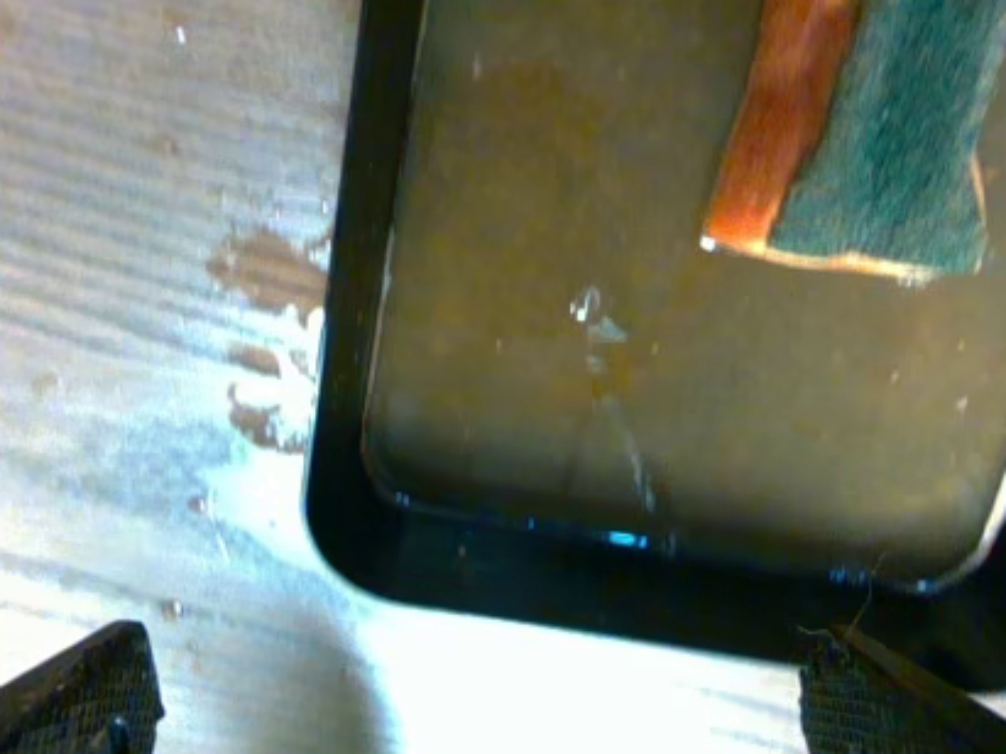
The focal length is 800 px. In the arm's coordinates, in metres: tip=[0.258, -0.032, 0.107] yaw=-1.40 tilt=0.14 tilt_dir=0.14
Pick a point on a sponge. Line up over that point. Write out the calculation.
Sponge: at (875, 209)
Going straight down, the gripper lands at: (476, 378)
Gap right in the image ≈ 0.080 m
Gap up in the image ≈ 0.046 m
Image right, in the arm's axes = (cos(yaw), sin(yaw)) = (cos(-1.40), sin(-1.40)) = (0.170, -0.985)
Image up, in the arm's axes = (-sin(yaw), cos(yaw)) = (0.985, 0.170)
Move = gap right * image right + gap up * image up = 0.080 * (0.170, -0.985) + 0.046 * (0.985, 0.170) = (0.059, -0.071) m
Target = tip + move = (0.258, -0.032) + (0.059, -0.071) = (0.317, -0.103) m
Length of the move = sqrt(0.059^2 + (-0.071)^2) = 0.092 m
Already lined up (within 0.02 m)? 0.092 >= 0.02, so no
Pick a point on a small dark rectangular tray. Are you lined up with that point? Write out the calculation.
Small dark rectangular tray: at (994, 627)
Going straight down, the gripper lands at: (476, 378)
Gap right in the image ≈ 0.133 m
Gap up in the image ≈ -0.058 m
Image right, in the arm's axes = (cos(yaw), sin(yaw)) = (cos(-1.40), sin(-1.40)) = (0.170, -0.985)
Image up, in the arm's axes = (-sin(yaw), cos(yaw)) = (0.985, 0.170)
Move = gap right * image right + gap up * image up = 0.133 * (0.170, -0.985) + (-0.058) * (0.985, 0.170) = (-0.035, -0.141) m
Target = tip + move = (0.258, -0.032) + (-0.035, -0.141) = (0.223, -0.173) m
Length of the move = sqrt((-0.035)^2 + (-0.141)^2) = 0.145 m
Lined up (within 0.02 m)? 0.145 >= 0.02, so no
